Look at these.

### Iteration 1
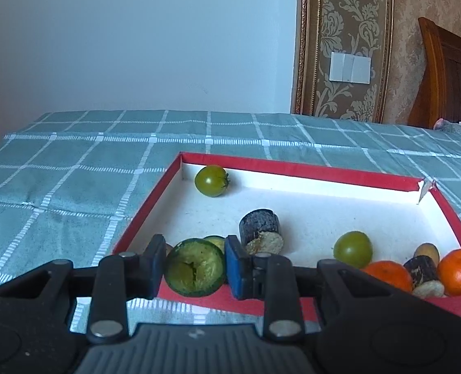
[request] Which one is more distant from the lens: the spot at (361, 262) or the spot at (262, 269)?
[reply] The spot at (361, 262) is deeper.
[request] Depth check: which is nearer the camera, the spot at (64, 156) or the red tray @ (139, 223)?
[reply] The red tray @ (139, 223) sits closer.
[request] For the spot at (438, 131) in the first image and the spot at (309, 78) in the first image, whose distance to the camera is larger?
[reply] The spot at (309, 78) in the first image.

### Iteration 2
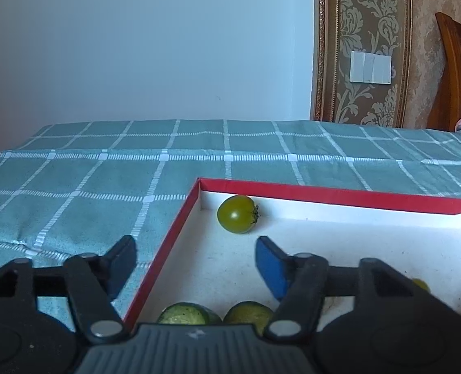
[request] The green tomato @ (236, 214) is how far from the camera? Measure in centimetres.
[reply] 26.2cm from the camera.
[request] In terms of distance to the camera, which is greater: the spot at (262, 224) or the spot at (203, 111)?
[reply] The spot at (203, 111), it's more distant.
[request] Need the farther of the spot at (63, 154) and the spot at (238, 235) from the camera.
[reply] The spot at (63, 154) is the farther one.
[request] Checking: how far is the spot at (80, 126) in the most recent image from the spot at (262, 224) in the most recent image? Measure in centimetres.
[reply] About 44.1cm, straight-line.
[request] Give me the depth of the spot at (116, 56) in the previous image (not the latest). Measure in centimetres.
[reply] I'd estimate 71.1cm.
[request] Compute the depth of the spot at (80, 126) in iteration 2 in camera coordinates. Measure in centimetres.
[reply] I'd estimate 54.3cm.
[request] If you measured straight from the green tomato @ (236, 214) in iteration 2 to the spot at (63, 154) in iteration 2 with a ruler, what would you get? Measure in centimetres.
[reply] About 31.5cm apart.
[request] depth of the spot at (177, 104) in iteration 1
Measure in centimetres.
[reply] About 82.4cm.
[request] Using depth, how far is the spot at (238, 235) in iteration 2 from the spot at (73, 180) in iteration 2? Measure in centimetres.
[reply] Just about 22.9cm.
